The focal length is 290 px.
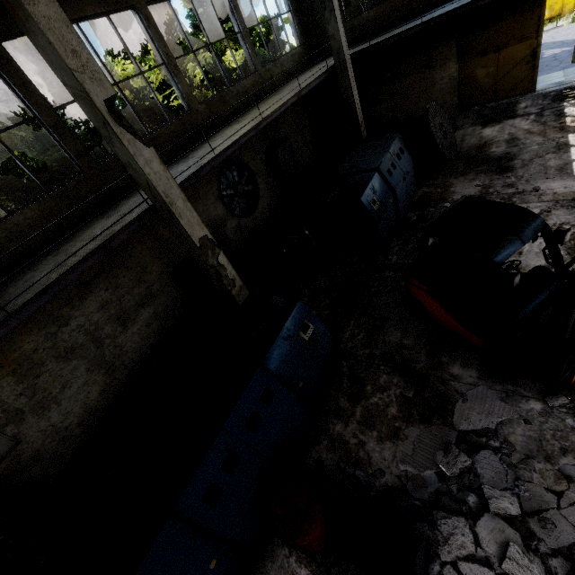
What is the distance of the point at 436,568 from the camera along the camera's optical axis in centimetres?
340

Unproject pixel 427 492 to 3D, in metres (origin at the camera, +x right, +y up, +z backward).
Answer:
(1.99, -2.92, -4.09)

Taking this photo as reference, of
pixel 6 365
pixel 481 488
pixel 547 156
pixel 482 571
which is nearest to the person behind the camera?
pixel 482 571

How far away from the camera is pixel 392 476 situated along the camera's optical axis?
444 centimetres

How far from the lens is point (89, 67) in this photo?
4.47 meters

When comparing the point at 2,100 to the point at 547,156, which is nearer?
the point at 547,156

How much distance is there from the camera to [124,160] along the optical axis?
5281 millimetres

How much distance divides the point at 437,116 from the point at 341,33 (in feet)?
16.0

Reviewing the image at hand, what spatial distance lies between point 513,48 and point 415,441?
601 inches

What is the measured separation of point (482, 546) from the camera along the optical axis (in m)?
3.39

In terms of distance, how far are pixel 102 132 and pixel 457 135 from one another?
1276 cm

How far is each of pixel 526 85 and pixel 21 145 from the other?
25.2 meters

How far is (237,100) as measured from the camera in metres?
10.8

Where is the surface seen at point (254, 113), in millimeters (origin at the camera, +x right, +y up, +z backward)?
(-1117, 5924, -9797)

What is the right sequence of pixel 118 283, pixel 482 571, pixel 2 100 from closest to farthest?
pixel 482 571 < pixel 118 283 < pixel 2 100

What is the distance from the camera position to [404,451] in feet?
15.1

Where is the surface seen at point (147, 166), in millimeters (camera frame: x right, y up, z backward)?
(-2576, 2228, -5301)

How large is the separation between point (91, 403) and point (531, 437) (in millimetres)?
9325

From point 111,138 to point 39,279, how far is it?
2.65m

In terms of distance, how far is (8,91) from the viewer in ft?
172

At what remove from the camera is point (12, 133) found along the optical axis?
17.2 metres

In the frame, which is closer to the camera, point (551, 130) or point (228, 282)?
point (228, 282)

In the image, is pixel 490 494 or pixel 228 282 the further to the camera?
pixel 228 282
